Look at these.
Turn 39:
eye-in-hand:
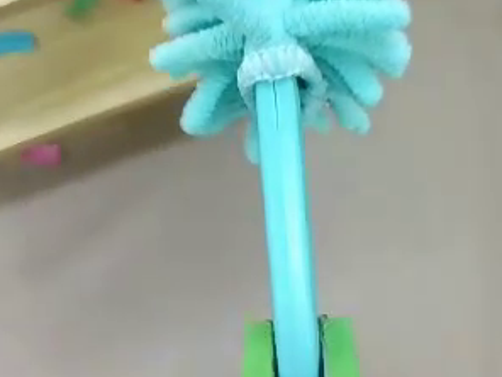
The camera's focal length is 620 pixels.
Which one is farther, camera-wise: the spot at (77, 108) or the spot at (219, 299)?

The spot at (219, 299).

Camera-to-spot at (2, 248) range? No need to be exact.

0.62 m.

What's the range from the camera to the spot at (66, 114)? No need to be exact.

0.49 m.

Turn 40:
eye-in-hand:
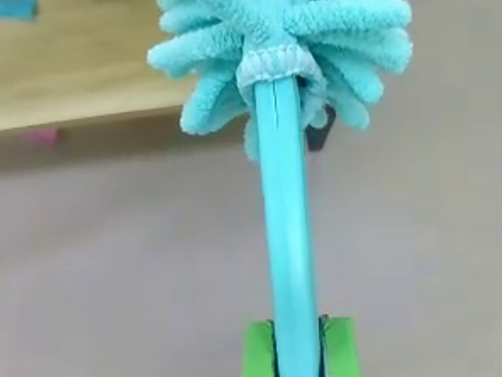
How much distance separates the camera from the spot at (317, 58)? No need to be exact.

0.14 m.

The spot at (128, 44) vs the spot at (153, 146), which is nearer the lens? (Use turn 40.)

The spot at (128, 44).

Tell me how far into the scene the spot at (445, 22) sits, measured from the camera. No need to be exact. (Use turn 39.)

0.71 m.

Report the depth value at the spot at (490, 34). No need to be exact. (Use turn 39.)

0.71 m.

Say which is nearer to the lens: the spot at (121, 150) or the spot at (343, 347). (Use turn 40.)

The spot at (343, 347).

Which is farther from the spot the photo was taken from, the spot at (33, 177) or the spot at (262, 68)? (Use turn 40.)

The spot at (33, 177).

